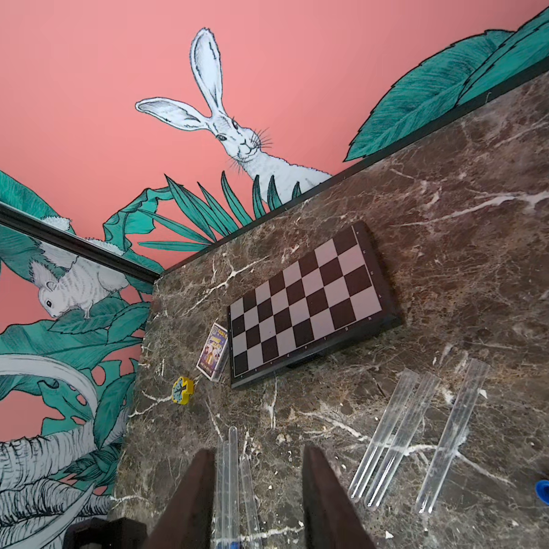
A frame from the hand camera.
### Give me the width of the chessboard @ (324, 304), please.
14.3 centimeters

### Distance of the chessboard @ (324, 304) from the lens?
42.5 centimeters

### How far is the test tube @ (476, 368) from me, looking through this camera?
30.0 centimeters

